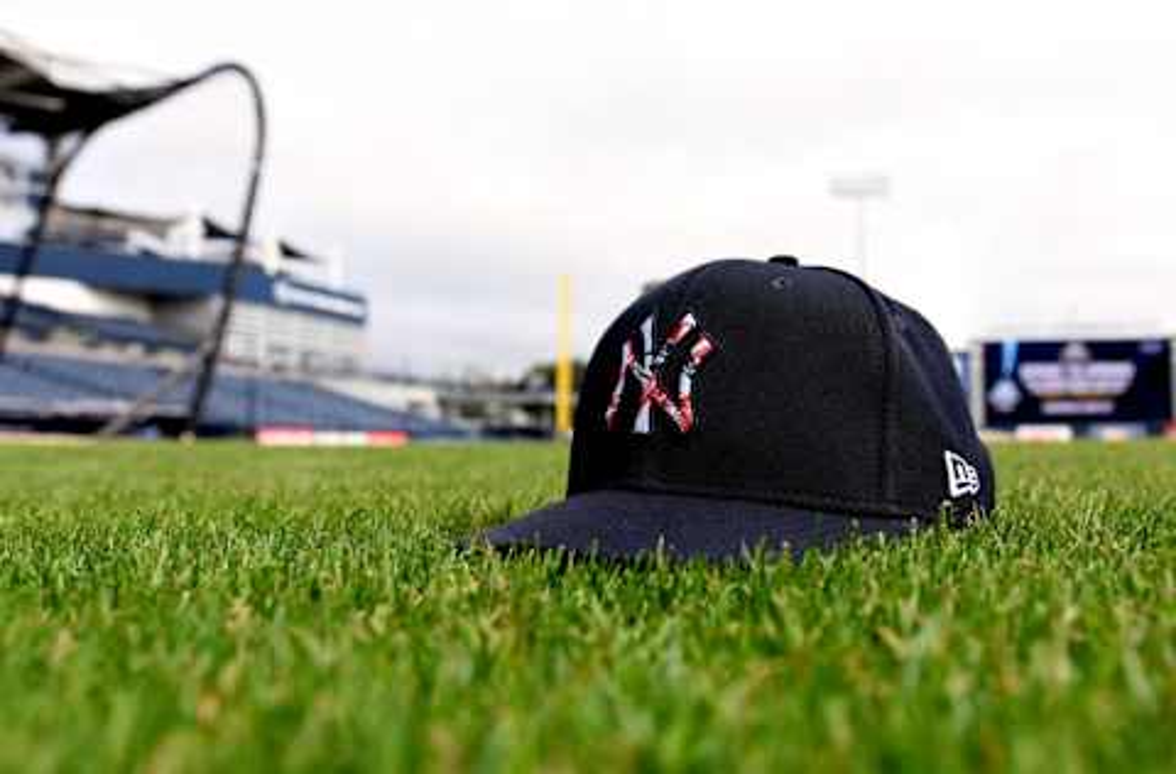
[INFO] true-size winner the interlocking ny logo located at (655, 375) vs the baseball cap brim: The baseball cap brim.
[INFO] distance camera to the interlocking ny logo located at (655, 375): 82.5 cm.
